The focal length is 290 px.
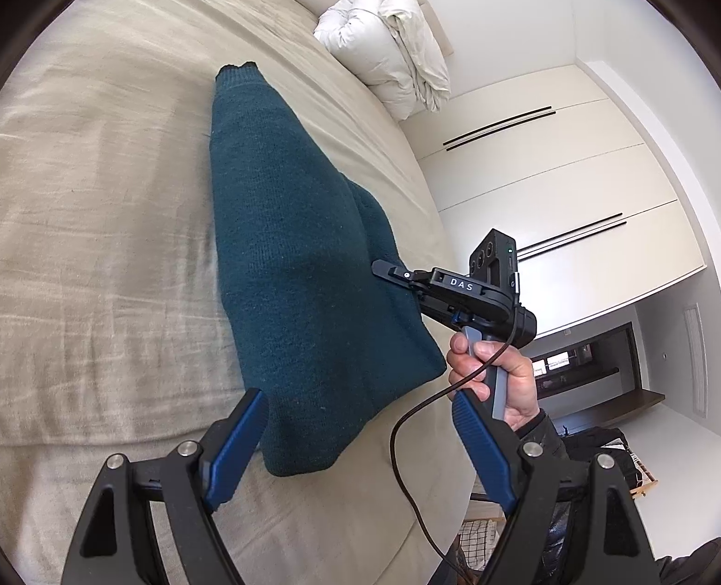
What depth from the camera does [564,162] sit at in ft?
4.755

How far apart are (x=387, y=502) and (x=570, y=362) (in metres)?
4.321

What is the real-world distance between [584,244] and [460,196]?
93.0 centimetres

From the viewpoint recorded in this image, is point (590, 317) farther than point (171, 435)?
Yes

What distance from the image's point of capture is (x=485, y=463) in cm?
7.3

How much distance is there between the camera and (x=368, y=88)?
3.375 feet

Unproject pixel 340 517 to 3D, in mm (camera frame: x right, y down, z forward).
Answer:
(-17, 184, 179)

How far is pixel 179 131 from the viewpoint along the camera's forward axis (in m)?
0.160

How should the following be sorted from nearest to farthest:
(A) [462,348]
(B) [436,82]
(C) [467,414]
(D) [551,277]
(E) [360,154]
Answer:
(C) [467,414], (A) [462,348], (E) [360,154], (B) [436,82], (D) [551,277]

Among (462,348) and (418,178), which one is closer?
(462,348)

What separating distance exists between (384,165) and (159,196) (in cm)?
58.7

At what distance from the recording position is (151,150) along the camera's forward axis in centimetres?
13.6

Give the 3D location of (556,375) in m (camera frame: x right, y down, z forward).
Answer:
(2.852, 1.149, 3.267)

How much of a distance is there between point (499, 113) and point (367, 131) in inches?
72.37

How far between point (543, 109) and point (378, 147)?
1.947 m

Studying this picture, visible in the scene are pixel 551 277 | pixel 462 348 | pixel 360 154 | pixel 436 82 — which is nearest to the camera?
pixel 462 348

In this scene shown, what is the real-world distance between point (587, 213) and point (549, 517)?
6.679ft

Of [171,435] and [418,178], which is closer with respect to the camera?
[171,435]

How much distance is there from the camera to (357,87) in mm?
833

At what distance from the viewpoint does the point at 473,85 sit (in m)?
1.783

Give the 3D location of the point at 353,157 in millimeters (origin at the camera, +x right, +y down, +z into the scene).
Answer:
(-12, -237, 457)

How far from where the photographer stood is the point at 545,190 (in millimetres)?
1526

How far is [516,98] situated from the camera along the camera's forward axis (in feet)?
5.371
